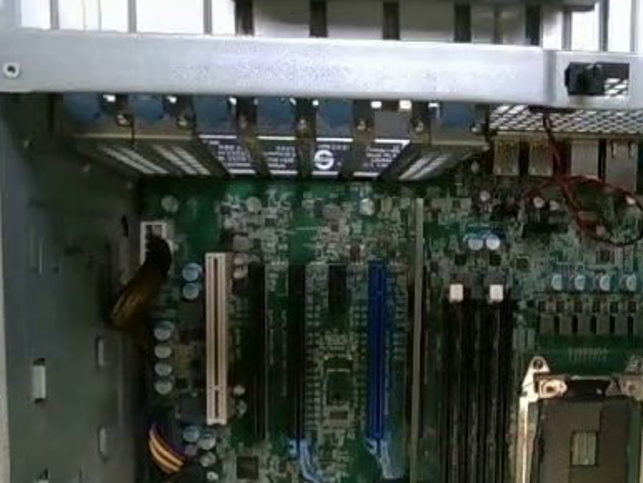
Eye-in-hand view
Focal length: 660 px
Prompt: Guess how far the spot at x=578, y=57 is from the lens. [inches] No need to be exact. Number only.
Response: 8

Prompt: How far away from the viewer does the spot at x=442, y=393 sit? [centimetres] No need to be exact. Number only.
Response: 34

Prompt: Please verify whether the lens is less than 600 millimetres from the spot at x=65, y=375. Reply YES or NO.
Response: YES

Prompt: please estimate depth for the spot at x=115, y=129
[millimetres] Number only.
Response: 225

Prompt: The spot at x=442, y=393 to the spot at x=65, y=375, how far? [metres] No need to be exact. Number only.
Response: 0.19

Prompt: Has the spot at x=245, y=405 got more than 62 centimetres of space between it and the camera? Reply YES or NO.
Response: NO

